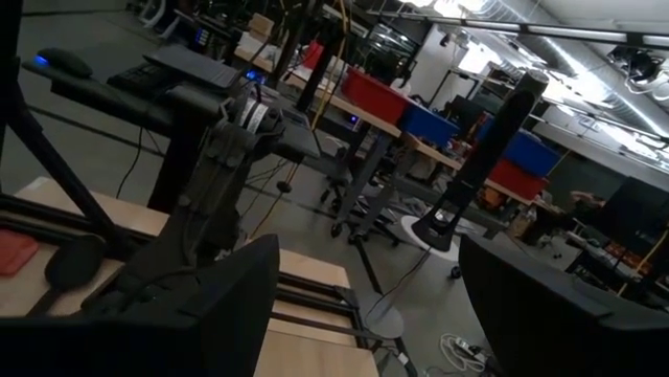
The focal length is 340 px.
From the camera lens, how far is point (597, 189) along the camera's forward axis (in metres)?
4.925

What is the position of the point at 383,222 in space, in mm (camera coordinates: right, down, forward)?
(409, 294, 3103)

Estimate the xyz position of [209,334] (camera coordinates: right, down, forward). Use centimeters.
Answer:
(-2.4, 2.6, 6.2)

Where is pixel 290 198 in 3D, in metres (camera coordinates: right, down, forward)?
(-0.418, 0.072, 2.968)

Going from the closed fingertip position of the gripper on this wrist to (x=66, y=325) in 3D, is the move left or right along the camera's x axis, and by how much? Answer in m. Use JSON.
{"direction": "left", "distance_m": 0.039}

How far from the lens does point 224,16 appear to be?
3469 mm

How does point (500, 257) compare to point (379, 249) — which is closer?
point (500, 257)

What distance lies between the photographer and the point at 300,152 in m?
1.052

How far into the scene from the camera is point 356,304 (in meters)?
0.827

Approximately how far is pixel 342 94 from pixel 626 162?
488.8cm

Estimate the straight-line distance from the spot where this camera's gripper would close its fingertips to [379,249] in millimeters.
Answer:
2871

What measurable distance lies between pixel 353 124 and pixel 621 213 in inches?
83.52

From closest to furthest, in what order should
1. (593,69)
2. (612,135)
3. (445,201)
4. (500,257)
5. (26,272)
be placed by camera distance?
(500,257), (26,272), (445,201), (593,69), (612,135)

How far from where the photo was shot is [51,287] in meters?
0.523

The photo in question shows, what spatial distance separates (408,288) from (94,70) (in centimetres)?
232.6

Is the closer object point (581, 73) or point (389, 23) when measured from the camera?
point (581, 73)

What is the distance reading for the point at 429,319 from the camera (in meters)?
2.381

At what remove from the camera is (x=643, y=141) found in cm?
494.7

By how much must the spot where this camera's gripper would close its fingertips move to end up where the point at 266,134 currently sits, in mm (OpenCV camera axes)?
(-103, -89, 327)

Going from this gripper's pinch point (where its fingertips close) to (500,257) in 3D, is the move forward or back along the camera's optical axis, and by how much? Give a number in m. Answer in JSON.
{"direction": "back", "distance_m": 0.023}

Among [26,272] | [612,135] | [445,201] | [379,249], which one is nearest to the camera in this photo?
[26,272]

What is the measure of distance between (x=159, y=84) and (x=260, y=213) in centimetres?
161.1

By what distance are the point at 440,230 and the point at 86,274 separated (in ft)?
5.304

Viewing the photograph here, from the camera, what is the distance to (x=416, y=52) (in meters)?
5.401

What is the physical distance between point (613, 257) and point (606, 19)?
9.876 ft

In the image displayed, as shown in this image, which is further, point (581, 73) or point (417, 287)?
point (581, 73)

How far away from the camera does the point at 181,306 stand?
0.062 m
